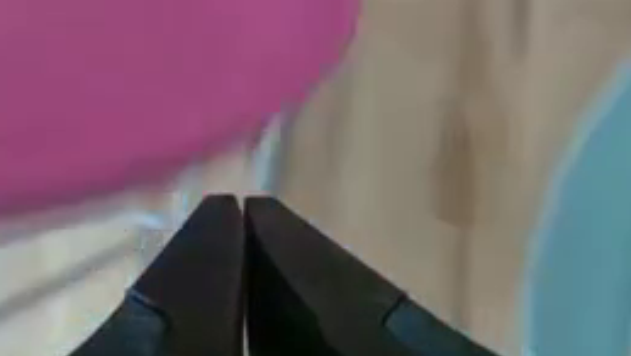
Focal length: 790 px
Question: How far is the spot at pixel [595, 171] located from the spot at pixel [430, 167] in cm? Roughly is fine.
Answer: 5 centimetres or so.

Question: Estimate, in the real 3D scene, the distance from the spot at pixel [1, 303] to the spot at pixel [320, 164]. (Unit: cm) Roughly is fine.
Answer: ~16 centimetres

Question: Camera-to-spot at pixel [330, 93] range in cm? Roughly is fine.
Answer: Roughly 26 centimetres from the viewpoint.

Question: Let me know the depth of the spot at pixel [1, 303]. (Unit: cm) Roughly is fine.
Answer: Roughly 33 centimetres.

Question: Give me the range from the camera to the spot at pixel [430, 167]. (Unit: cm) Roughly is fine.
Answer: Somewhere near 26 centimetres.

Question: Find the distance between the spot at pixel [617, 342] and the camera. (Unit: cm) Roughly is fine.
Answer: Roughly 24 centimetres from the viewpoint.

